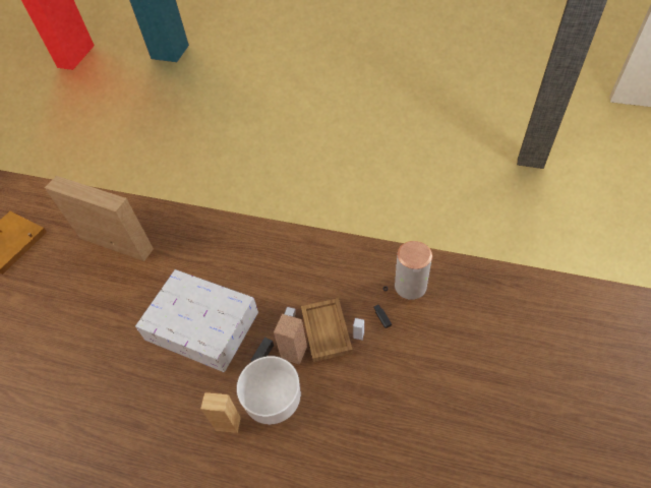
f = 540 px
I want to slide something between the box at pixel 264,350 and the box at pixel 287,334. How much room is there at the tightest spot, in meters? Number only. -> 0.025
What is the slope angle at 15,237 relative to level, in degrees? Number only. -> 0
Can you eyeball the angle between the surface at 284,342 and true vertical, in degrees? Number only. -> 0
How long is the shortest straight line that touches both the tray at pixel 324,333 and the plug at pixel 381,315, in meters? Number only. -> 0.066
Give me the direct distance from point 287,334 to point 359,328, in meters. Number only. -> 0.151
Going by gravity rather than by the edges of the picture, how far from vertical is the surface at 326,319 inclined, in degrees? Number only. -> 90
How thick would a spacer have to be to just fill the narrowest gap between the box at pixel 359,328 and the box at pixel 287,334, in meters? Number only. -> 0.093
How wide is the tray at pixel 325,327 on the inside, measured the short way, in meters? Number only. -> 0.061
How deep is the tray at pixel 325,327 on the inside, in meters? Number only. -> 0.008
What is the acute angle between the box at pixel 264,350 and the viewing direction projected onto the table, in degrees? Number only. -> 31
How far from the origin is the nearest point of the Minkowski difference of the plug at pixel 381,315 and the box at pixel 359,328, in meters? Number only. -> 0.039
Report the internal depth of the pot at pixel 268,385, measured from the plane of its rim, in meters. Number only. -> 0.048
